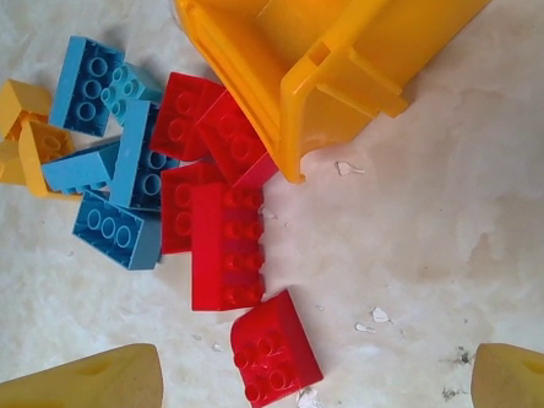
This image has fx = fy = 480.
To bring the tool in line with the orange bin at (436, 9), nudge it right.
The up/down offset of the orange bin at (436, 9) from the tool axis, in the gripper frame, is 2 inches up.
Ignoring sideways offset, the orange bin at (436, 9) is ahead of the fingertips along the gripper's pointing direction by 5 inches.
